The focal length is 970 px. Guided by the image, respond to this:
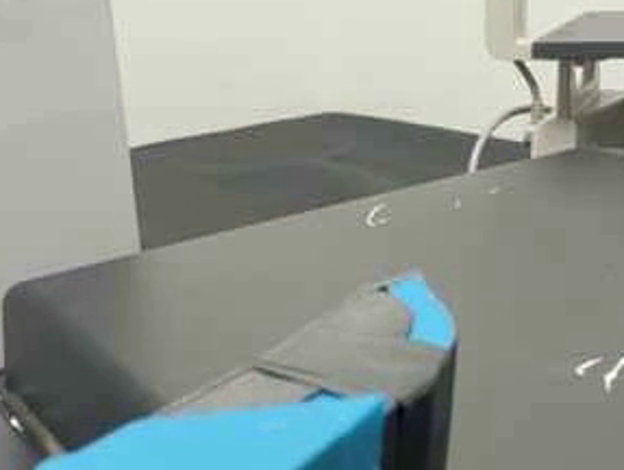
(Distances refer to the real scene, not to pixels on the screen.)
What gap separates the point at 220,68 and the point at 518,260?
0.96 m

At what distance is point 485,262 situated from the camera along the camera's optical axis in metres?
0.36

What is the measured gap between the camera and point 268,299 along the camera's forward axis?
0.34 m

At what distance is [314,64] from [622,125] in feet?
2.58

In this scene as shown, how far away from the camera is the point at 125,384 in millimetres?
286

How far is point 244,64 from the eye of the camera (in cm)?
129.6

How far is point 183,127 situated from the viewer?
1255 millimetres

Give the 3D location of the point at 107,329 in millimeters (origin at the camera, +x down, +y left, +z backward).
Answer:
(31, 67, -319)

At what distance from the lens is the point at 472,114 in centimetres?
118.6

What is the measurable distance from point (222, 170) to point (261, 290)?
736mm

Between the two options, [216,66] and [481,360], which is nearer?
[481,360]

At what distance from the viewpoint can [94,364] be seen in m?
0.30

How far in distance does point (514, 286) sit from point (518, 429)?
98 mm

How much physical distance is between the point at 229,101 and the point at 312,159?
0.25 metres

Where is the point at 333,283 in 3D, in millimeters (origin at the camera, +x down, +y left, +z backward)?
(17, -8, -345)

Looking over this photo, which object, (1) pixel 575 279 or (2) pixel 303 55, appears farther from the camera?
(2) pixel 303 55

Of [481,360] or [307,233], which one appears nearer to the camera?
[481,360]

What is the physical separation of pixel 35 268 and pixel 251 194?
57.4 centimetres

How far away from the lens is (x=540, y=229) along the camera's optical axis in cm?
38.8

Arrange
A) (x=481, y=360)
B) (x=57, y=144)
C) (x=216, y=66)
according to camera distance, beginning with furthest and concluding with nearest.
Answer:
(x=216, y=66), (x=57, y=144), (x=481, y=360)

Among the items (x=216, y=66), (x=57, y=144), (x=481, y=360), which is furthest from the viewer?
(x=216, y=66)

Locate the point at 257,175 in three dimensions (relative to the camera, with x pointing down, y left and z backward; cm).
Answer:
(-6.5, 5.9, -104.6)

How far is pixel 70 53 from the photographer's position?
1.306 feet
